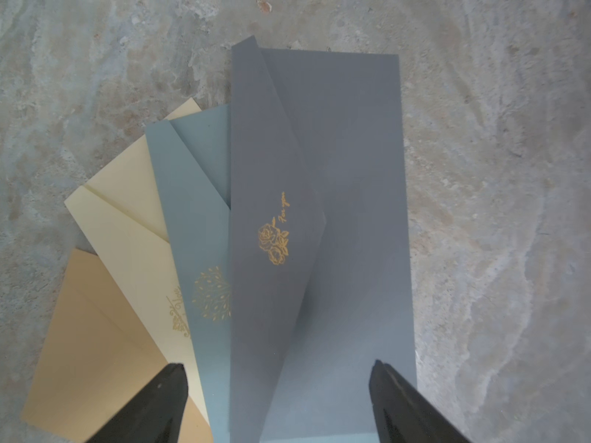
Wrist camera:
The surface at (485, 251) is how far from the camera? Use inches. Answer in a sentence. The distance between the lens and the surface at (485, 251) is 6 inches.
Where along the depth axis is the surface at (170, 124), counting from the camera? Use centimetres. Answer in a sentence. In this image, the depth of the surface at (170, 124) is roughly 16 centimetres.
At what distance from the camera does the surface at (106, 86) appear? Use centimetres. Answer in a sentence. From the lens, the surface at (106, 86) is about 16 centimetres away.
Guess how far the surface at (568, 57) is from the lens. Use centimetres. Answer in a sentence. The surface at (568, 57) appears at a camera distance of 17 centimetres.
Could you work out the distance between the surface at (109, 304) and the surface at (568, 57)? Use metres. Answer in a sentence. The surface at (109, 304) and the surface at (568, 57) sit about 0.32 metres from each other.
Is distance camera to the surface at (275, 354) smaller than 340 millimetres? Yes.
